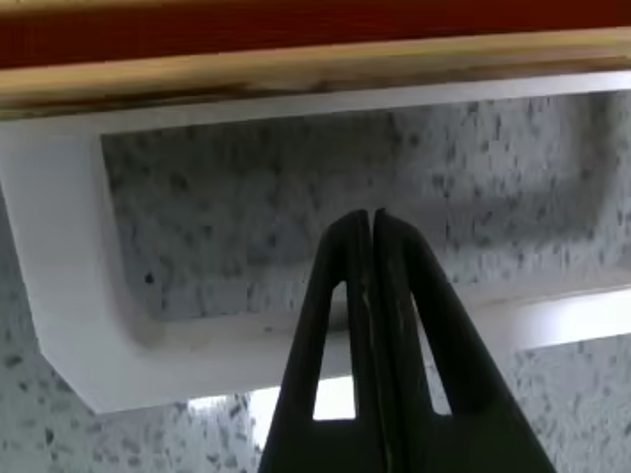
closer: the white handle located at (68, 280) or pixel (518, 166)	the white handle located at (68, 280)
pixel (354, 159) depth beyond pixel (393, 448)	7.4 cm
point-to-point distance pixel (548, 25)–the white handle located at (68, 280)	8.3 cm
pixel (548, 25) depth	6.6 cm
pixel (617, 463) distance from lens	17.7 cm
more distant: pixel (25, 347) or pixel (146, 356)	pixel (25, 347)
